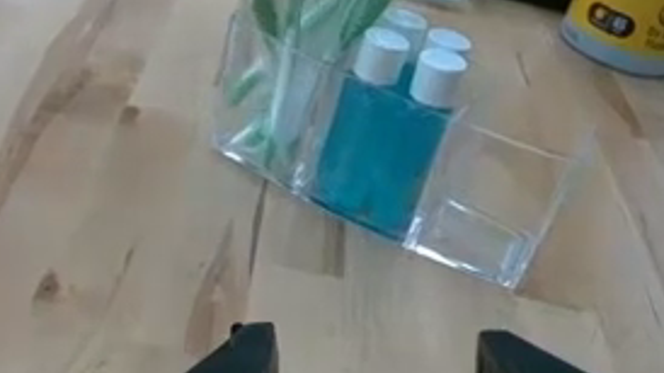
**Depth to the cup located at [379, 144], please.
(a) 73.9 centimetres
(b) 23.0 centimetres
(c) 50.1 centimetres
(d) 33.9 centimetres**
d

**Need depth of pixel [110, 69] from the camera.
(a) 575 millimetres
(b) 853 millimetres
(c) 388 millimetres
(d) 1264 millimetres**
c

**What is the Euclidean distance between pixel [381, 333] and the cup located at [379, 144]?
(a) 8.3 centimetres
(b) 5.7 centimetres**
a

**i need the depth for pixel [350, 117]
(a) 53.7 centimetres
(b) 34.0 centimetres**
b

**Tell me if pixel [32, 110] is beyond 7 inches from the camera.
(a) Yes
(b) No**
a

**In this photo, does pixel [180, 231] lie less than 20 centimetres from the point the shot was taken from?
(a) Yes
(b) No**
b

